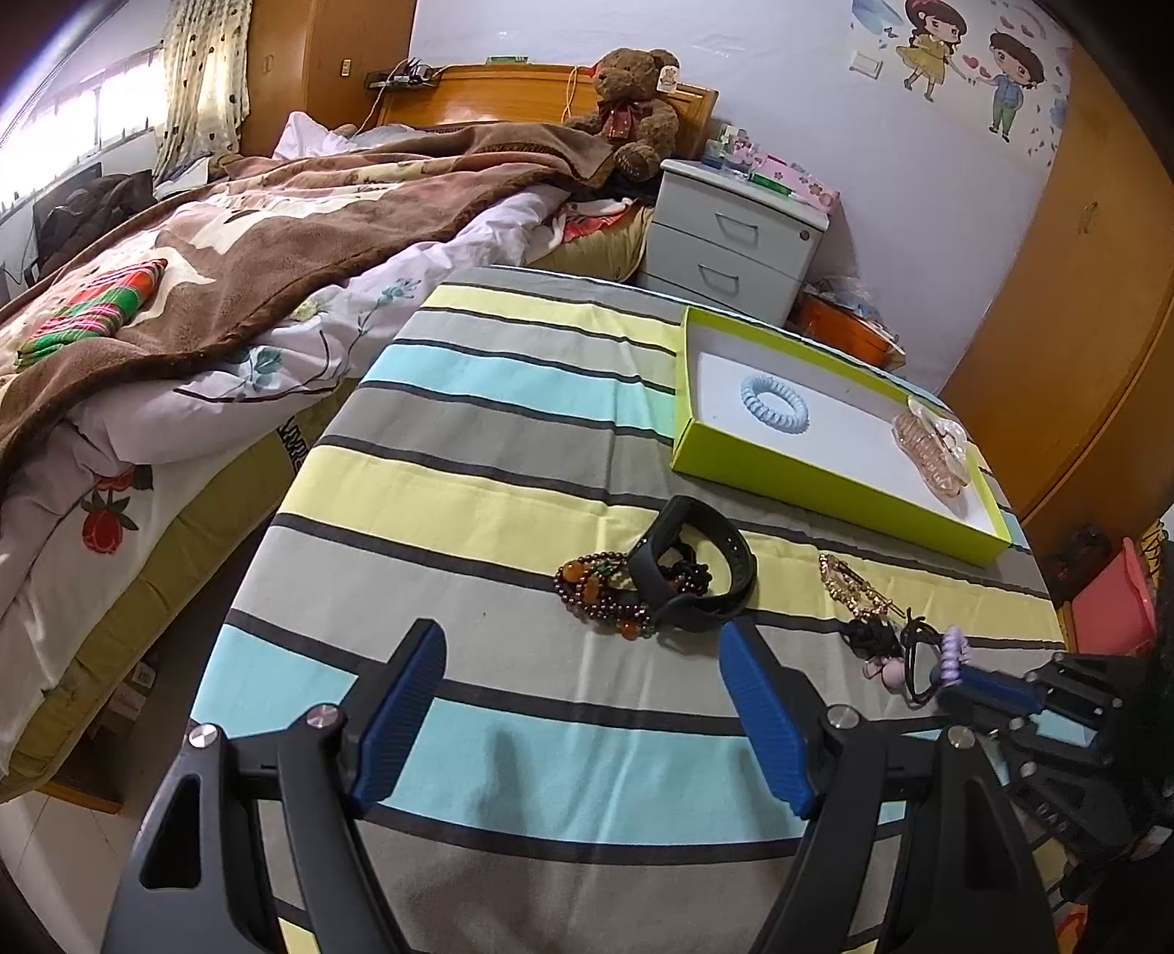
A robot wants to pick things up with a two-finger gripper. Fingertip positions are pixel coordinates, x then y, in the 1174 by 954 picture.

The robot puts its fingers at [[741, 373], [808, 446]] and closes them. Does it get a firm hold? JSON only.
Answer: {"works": true}

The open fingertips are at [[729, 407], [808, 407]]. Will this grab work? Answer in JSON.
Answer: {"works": true}

